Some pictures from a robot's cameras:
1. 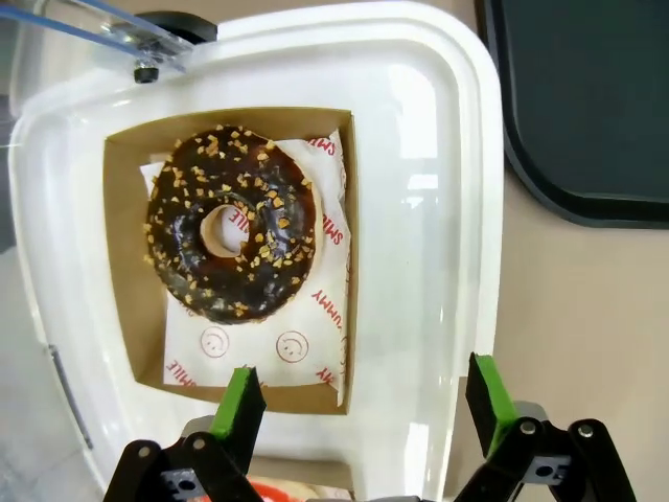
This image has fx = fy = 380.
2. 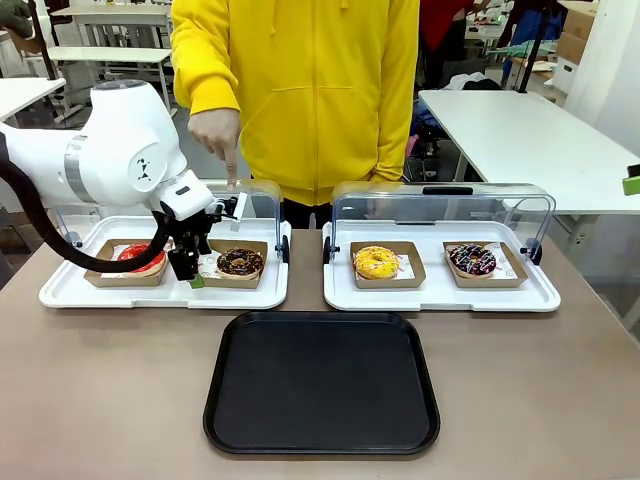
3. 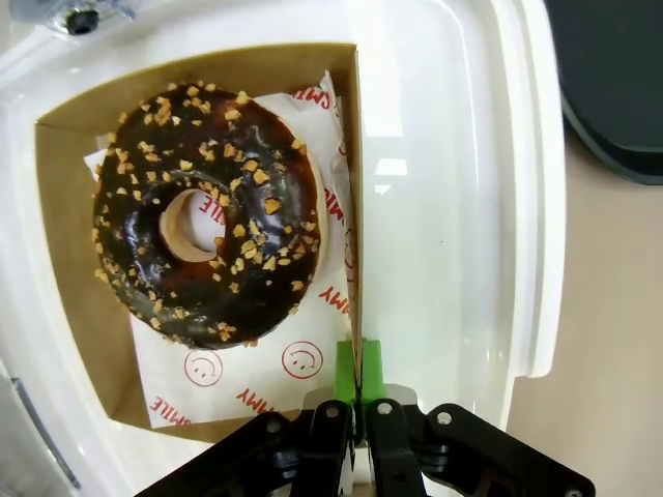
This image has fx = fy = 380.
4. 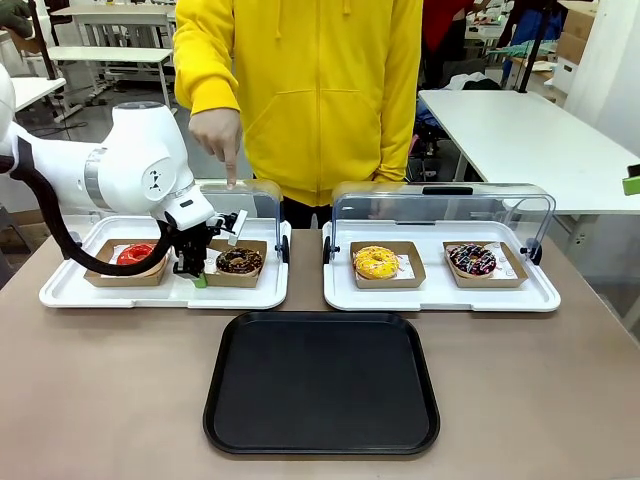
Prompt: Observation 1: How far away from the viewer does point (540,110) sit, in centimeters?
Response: 16.4 centimeters.

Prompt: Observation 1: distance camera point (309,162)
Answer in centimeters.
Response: 18.1 centimeters.

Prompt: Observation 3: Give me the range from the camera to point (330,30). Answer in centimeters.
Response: 11.9 centimeters.

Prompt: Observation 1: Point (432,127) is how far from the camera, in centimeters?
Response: 16.9 centimeters.

